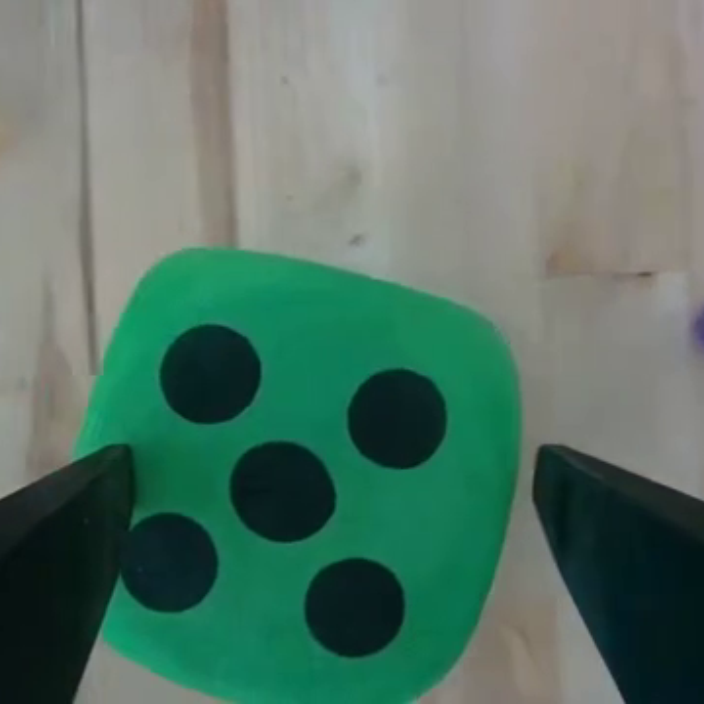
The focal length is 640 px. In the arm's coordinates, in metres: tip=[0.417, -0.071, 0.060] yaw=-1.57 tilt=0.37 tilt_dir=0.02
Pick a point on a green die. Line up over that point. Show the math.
Green die: pixel (308, 390)
Where the gripper would land: (339, 467)
Offset right in the picture ≈ -0.006 m
Offset up in the picture ≈ 0.013 m
Picture right, in the arm's axes = (cos(yaw), sin(yaw)) = (cos(-1.57), sin(-1.57)) = (0.001, -1.000)
Picture up, in the arm's axes = (-sin(yaw), cos(yaw)) = (1.000, 0.001)
Move = offset right · picture right + offset up · picture up = -0.006 · (0.001, -1.000) + 0.013 · (1.000, 0.001) = (0.013, 0.006) m
Target = tip + move = (0.417, -0.071) + (0.013, 0.006) = (0.430, -0.065) m
Length of the move = √(0.013² + 0.006²) = 0.014 m
Lined up before the move (within 0.02 m)? 0.014 < 0.02, so yes
